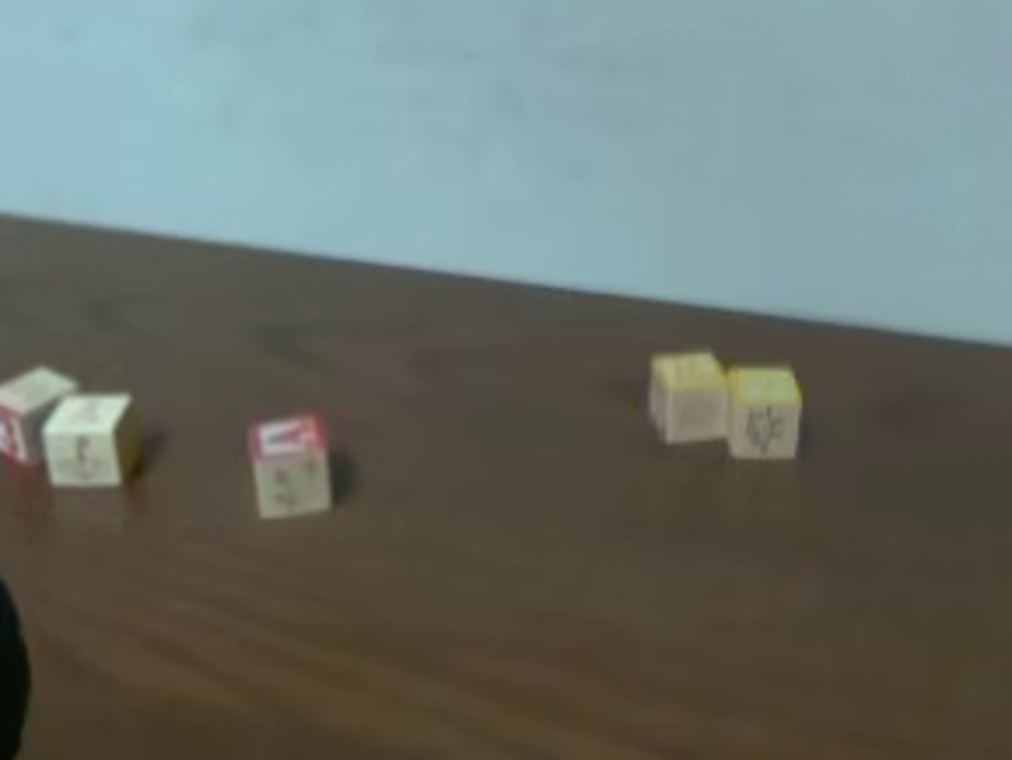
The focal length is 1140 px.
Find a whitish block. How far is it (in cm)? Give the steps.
Location: (92, 439)
Edge pixels: (47, 441), (138, 441)
Span in the image = 138 − 47 = 91 px
Physical span ≈ 3.6 cm
Distance from the camera = focal length × physical span / span in the image = 1140 × 3.6 / 91 = 45.1 cm
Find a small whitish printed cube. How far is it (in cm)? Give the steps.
Location: (22, 404)
Edge pixels: (0, 454), (42, 370)
Span in the image = √((42 − 0)² + (454 − 370)²) = 94 px
Physical span ≈ 4.1 cm
Distance from the camera = focal length × physical span / span in the image = 1140 × 4.1 / 94 = 49.7 cm
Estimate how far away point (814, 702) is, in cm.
38.1
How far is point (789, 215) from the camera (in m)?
0.61
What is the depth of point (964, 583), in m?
0.43
